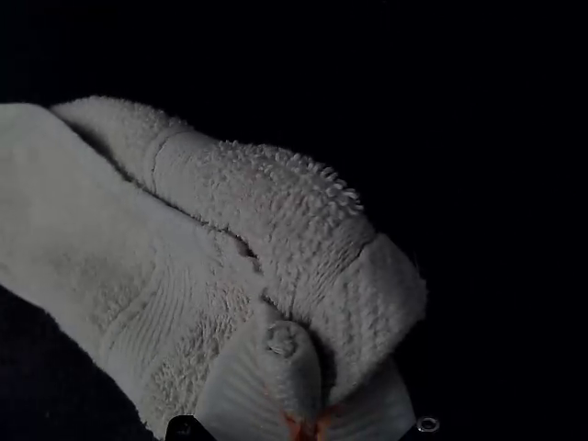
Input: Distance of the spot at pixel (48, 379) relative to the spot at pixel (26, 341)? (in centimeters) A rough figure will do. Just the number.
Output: 3
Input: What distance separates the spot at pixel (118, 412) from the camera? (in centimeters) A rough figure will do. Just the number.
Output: 21
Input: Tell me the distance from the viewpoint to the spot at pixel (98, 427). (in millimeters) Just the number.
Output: 218
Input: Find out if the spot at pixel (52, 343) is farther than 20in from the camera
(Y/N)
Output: N.
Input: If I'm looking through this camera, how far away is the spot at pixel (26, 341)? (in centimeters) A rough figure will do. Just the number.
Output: 24
